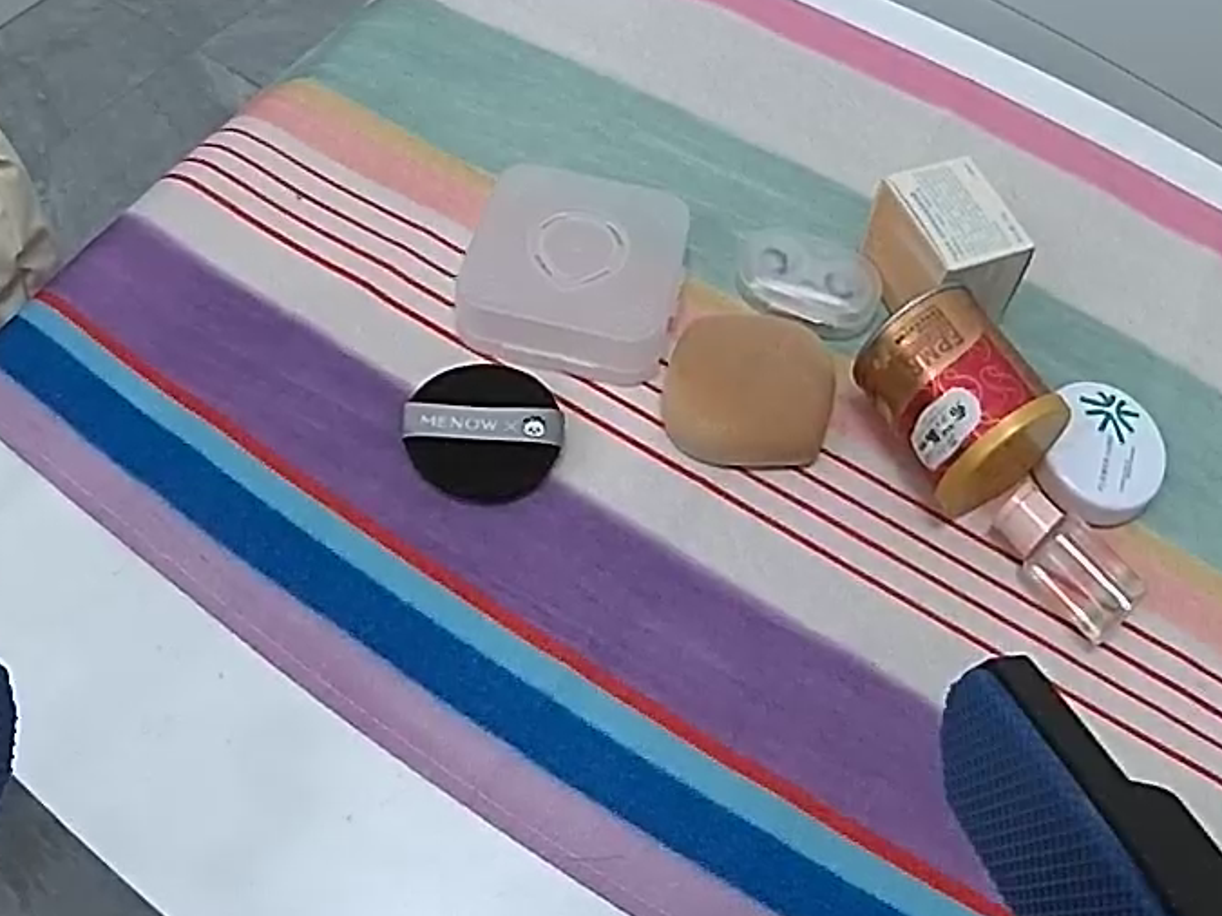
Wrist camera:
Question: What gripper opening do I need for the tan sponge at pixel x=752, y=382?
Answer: Close to 63 millimeters.

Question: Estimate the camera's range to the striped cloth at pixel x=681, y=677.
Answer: I'd say 341 millimeters.

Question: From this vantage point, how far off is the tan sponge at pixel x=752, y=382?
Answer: It's roughly 389 millimeters from the lens.

